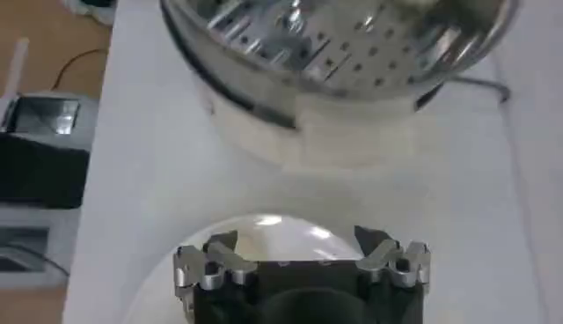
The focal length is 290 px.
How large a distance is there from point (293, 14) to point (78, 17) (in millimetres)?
1343

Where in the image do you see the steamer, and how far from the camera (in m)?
[342, 61], 0.259 m

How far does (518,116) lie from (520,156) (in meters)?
0.060

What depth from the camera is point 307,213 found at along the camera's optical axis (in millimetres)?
370

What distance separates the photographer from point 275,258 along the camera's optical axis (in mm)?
347

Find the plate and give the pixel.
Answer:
(265, 231)

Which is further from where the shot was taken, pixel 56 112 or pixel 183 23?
pixel 56 112

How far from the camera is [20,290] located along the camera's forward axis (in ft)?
3.092

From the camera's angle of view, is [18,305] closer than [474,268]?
No

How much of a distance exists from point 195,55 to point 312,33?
110 mm

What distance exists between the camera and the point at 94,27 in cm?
117.2

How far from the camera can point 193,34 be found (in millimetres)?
198

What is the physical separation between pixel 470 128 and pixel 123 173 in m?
0.493

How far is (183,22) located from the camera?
19.4cm

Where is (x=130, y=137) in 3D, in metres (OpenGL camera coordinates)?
(-0.199, 0.037, -0.370)

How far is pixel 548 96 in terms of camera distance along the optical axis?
0.400 metres

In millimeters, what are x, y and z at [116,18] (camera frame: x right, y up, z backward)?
(-247, 217, -418)

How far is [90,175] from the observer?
352 mm

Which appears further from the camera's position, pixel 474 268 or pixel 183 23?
pixel 474 268
